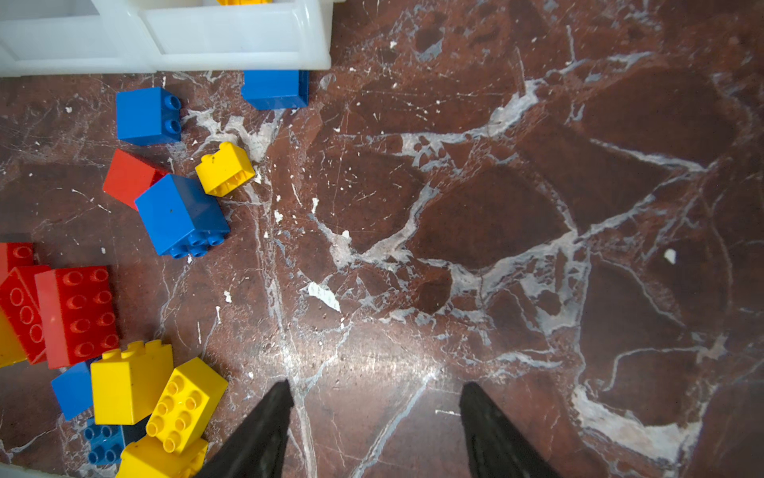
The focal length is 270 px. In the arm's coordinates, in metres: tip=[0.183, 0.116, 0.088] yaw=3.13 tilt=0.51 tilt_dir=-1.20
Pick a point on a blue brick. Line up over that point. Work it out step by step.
Blue brick: pixel (181, 214)
Going straight down, the gripper lands at: (396, 323)
Offset right in the picture ≈ -0.130 m
Offset up in the picture ≈ 0.067 m
Picture right, in the arm's axes = (cos(yaw), sin(yaw)) = (cos(3.13), sin(3.13)) = (-1.000, 0.012)
Picture up, in the arm's axes = (-sin(yaw), cos(yaw)) = (-0.012, -1.000)
Move = offset right * picture right + offset up * picture up = -0.130 * (-1.000, 0.012) + 0.067 * (-0.012, -1.000) = (0.129, -0.069) m
New position = tip + move = (0.183, 0.116) + (0.129, -0.069) = (0.312, 0.047) m
Distance to move = sqrt(0.129^2 + (-0.069)^2) = 0.146 m
Lined up already (within 0.02 m)? 0.146 >= 0.02, so no
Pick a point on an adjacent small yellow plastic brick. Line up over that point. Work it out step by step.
Adjacent small yellow plastic brick: pixel (224, 171)
Going straight down, the gripper lands at: (396, 323)
Offset right in the picture ≈ -0.113 m
Offset up in the picture ≈ 0.094 m
Picture right, in the arm's axes = (cos(yaw), sin(yaw)) = (cos(3.13), sin(3.13)) = (-1.000, 0.012)
Picture up, in the arm's axes = (-sin(yaw), cos(yaw)) = (-0.012, -1.000)
Move = offset right * picture right + offset up * picture up = -0.113 * (-1.000, 0.012) + 0.094 * (-0.012, -1.000) = (0.112, -0.095) m
New position = tip + move = (0.183, 0.116) + (0.112, -0.095) = (0.295, 0.021) m
Distance to move = sqrt(0.112^2 + (-0.095)^2) = 0.147 m
Lined up already (within 0.02 m)? 0.147 >= 0.02, so no
